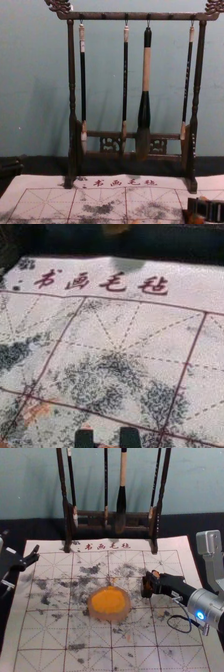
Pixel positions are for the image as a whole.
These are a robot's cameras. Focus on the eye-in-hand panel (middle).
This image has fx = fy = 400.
The point at (88, 325) sits 31cm from the camera.
Between the point at (147, 435) and the point at (80, 266), the object deeper in the scene is the point at (80, 266).
Along the camera's viewing axis, the point at (163, 371) is 26cm out.
The range from the camera to the point at (20, 423) is 27cm.
The point at (80, 350) has a depth from the camera of 30cm.
In the real scene, the point at (147, 435) and the point at (20, 423) are separated by 9cm, point to point.
Looking through the camera, the point at (172, 361) is about 27cm away.
